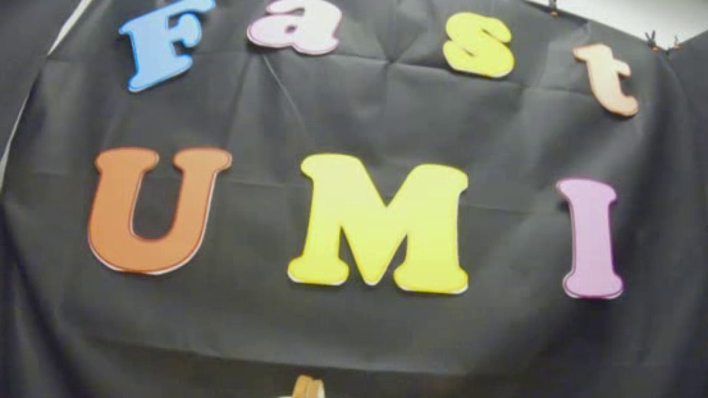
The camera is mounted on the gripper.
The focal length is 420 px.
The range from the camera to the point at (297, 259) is 31 in.
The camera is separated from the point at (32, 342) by 27 in.
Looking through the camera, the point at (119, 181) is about 33 in away.
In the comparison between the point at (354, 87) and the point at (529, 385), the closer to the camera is the point at (529, 385).
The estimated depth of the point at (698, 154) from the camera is 36 in.
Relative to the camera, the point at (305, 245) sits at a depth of 31 in.
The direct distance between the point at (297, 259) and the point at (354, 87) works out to 19 in.
